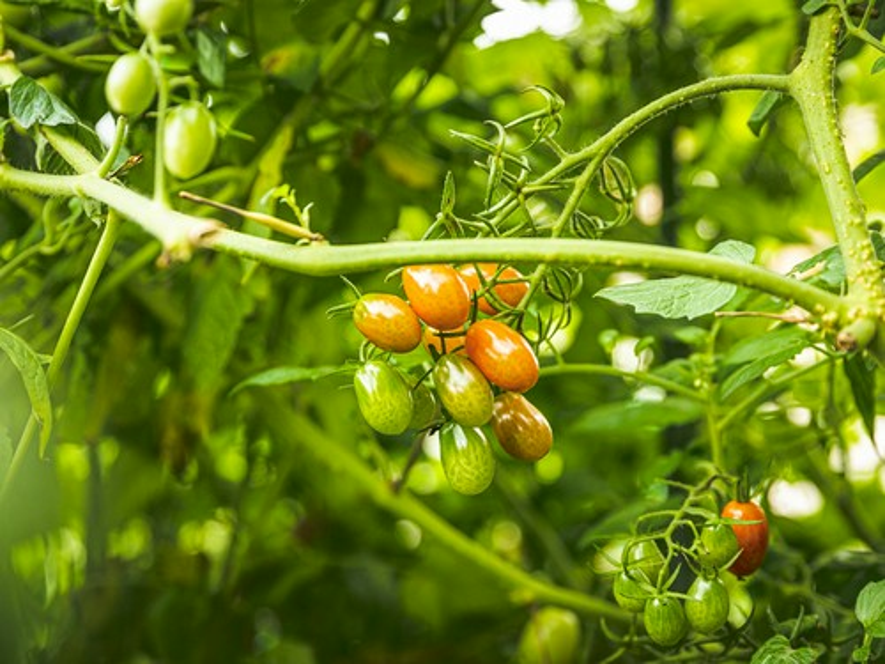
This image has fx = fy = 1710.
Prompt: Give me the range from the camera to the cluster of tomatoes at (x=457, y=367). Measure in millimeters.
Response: 674 mm

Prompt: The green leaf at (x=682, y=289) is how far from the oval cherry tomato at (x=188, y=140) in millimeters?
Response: 214 mm

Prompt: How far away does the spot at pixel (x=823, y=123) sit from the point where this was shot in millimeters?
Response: 690 mm

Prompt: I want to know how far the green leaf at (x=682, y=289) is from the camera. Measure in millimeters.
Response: 694 mm

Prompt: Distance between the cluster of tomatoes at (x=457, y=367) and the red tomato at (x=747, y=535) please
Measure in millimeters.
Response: 170 mm

